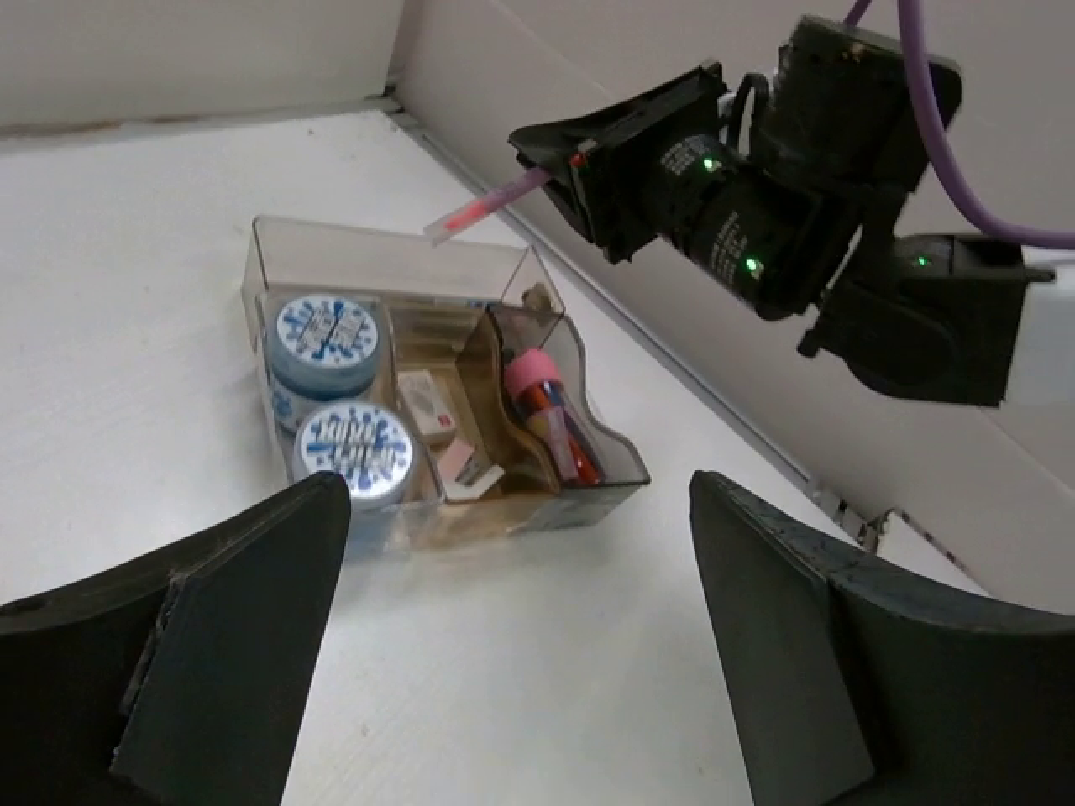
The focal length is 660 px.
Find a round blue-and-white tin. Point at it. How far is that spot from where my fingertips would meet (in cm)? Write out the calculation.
Where the fingertips would meet: at (516, 484), depth ≈ 14.9 cm
Round blue-and-white tin: at (323, 343), depth ≈ 38.1 cm
Ahead = object depth − fingertip depth = 38.1 − 14.9 = 23.2 cm
Right of the fingertips ≈ -12.1 cm
Down from the fingertips ≈ -5.6 cm
Distance = √(ahead² + right² + down²) = √(23.2² + (-12.1)² + (-5.6)²) = 26.8 cm
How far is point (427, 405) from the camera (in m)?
0.461
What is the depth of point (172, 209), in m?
0.493
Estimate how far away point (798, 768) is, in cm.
8.6
